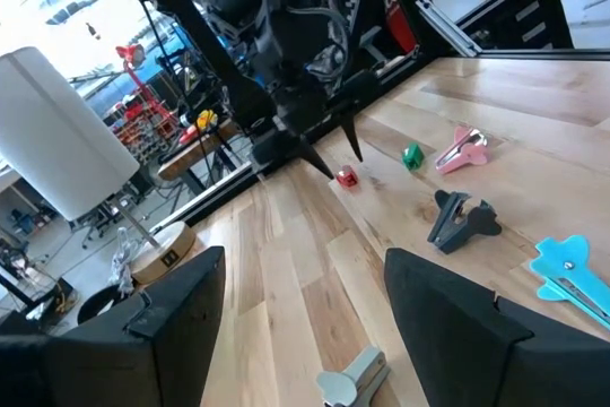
Q1. tcp to the pink staple remover at (465, 153) along the approach axis, how far
(a) 0.28 meters (b) 0.41 meters
A1. a

Q2. Left of the end effector or right of it, where's the pink staple remover at (465, 153)?
(a) right (b) left
A2. a

